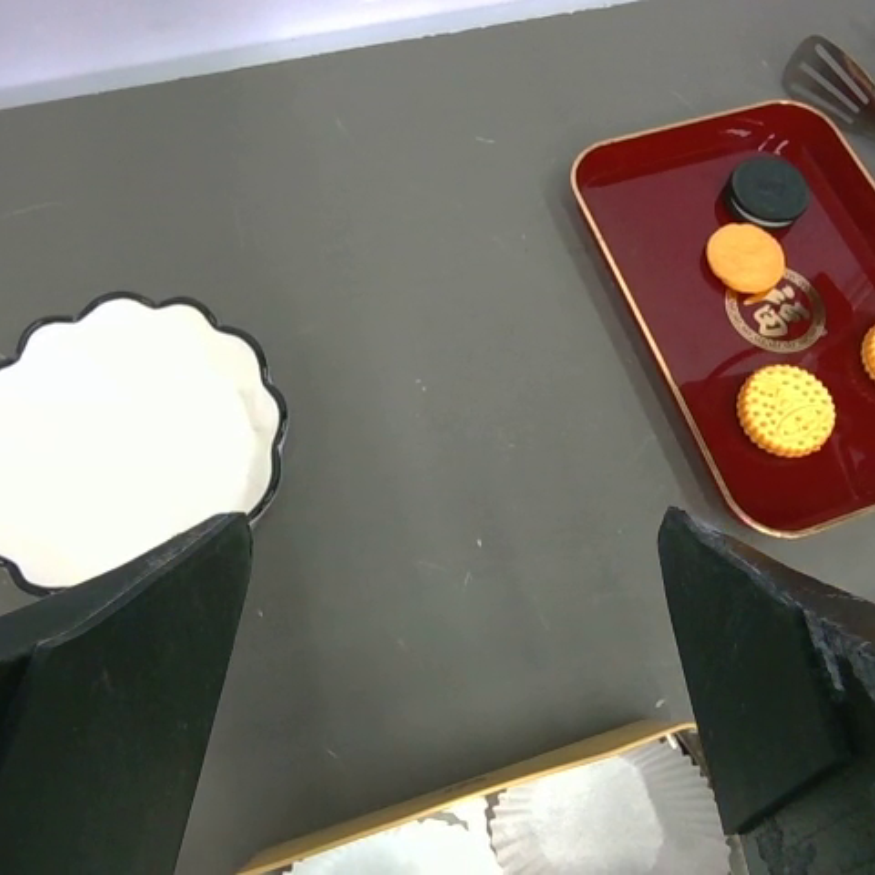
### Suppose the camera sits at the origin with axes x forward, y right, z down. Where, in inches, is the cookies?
13.8, 6.7, -0.5

